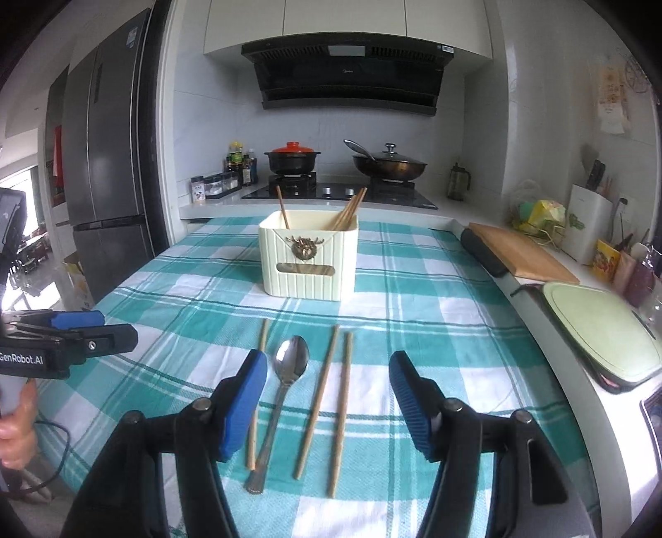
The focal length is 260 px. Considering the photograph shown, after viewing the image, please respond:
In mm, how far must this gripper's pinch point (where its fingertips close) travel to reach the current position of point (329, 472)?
148

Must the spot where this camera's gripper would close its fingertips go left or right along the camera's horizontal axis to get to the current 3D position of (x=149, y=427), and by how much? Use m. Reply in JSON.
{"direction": "left", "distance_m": 0.063}

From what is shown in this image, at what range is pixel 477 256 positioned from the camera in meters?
0.560

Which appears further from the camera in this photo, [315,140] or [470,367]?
[315,140]

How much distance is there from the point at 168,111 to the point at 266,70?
0.534m

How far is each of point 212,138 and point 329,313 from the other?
1107 millimetres

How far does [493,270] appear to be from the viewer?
1.543ft

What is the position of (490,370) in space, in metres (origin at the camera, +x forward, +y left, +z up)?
(0.287, -0.227, -0.117)

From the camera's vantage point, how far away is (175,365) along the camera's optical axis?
0.292 meters

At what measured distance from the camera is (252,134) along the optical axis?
3.960 ft

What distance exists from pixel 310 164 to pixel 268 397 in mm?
1003

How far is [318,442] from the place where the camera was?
0.219 m

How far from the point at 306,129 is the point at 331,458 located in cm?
140.1

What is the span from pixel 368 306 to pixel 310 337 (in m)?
0.121

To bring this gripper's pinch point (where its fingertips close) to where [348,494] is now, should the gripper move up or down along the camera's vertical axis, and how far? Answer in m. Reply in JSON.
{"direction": "down", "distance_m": 0.148}

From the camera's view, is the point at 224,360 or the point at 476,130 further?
the point at 476,130

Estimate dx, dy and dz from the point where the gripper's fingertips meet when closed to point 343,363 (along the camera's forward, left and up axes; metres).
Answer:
(0.186, -0.020, -0.062)

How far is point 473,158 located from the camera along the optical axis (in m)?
0.976

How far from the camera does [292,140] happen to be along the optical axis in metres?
1.212

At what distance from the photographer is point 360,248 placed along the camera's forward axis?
2.089 ft

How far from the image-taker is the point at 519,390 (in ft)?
0.815

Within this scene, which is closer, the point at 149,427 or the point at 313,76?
the point at 149,427

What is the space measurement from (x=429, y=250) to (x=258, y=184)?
0.979 meters

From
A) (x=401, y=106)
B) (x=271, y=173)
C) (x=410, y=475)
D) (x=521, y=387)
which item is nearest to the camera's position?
(x=410, y=475)

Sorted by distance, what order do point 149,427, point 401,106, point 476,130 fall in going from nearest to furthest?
point 149,427 < point 476,130 < point 401,106

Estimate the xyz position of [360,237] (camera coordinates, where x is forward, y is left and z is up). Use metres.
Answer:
(0.707, -0.097, 0.138)

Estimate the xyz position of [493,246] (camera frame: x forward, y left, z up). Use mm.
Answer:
(493, -387, 93)
